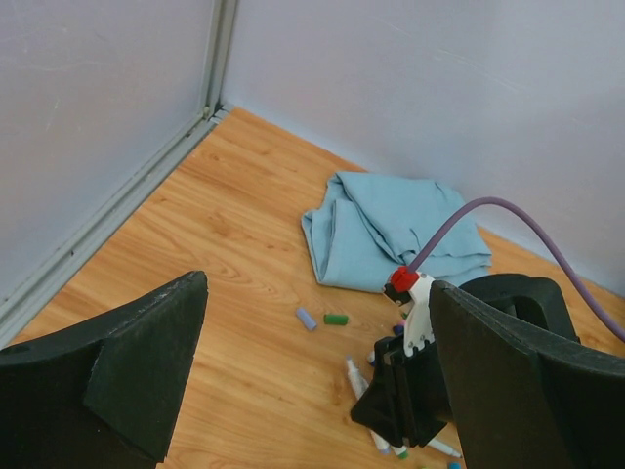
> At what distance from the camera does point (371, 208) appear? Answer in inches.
23.7 in
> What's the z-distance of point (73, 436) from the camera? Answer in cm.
7.2 cm
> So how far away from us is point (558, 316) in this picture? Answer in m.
0.258 m
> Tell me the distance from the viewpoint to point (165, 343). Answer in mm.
111 mm
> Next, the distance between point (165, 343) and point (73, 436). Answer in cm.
4.0 cm
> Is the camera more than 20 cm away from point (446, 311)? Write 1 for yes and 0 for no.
0
